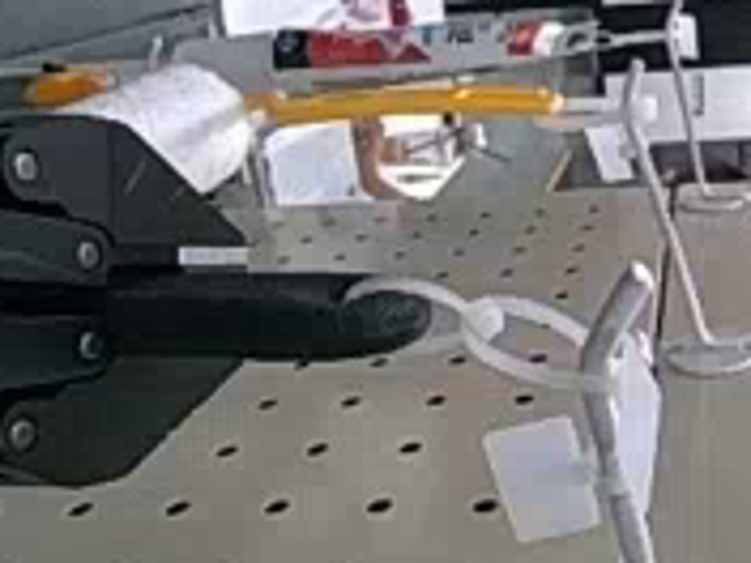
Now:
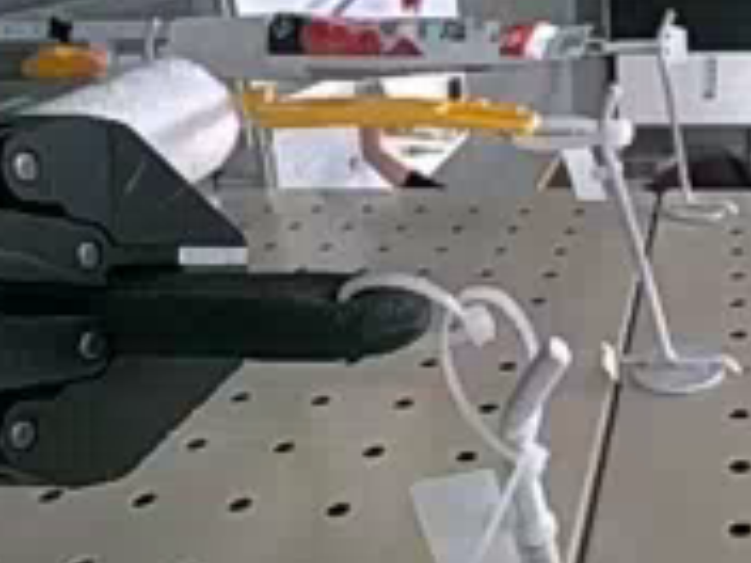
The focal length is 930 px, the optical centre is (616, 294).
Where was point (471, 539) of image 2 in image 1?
[551, 496]
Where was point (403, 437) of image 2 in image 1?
[438, 432]
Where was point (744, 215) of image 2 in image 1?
out of view
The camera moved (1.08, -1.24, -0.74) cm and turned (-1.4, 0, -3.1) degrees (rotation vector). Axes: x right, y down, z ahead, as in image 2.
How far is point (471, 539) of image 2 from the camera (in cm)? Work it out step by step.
Match in image 1: (551, 496)
Lens distortion: small
Corrected for the turn = (551, 496) rotated by (1.4, 0, 3.1) degrees = (541, 469)
Disparity in x = 541 − 471 = 70 px
Pixels from centre = 541 − 616 = -75 px
Depth = (focal length × move right − pixels from centre × move ahead) ÷ disparity = (930 × 1.08 − (-75) × (-0.74)) ÷ 70 = (1004.4 − 55.5) ÷ 70 = 948.9 ÷ 70 = 13.6 cm
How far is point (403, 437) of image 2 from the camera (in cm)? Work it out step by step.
Match in image 1: (438, 432)
Lens distortion: small
Corrected for the turn = (438, 432) rotated by (1.4, 0, 3.1) degrees = (432, 399)
Disparity in y = 399 − 437 = -38 px
Pixels from centre = 399 − 294 = 105 px
Depth = (focal length × move down − pixels from centre × move ahead) ÷ disparity = (930 × (-1.24) − 105 × (-0.74)) ÷ (-38) = (-1153.2 − (-77.7)) ÷ (-38) = -1075.5 ÷ (-38) = 28.3 cm
